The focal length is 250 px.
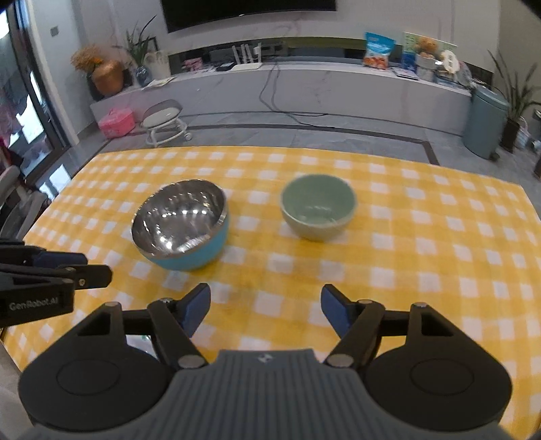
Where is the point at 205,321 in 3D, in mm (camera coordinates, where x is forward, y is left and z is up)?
(260, 68, -105)

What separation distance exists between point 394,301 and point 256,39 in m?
1.746

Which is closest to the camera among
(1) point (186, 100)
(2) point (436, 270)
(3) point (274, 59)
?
(2) point (436, 270)

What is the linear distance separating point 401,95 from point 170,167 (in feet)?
4.481

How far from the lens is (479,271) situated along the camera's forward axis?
248 mm

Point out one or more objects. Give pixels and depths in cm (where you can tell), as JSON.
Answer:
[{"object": "bin", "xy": [484, 125]}, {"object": "pale green bowl", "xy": [318, 206], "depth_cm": 33.3}]

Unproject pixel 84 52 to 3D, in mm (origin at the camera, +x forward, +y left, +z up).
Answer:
(1371, 1594, 1512)

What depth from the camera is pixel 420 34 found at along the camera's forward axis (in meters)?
1.007

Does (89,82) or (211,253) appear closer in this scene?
(211,253)

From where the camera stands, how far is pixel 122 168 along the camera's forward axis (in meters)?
0.515

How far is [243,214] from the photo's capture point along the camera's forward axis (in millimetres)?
363

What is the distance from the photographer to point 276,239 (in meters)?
0.327

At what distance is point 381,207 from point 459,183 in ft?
0.640

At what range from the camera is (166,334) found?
0.067 meters

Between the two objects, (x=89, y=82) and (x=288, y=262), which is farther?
(x=89, y=82)

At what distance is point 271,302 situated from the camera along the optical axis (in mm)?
269

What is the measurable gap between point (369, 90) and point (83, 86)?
98.30 inches

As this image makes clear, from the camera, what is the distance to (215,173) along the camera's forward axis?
1.452 feet
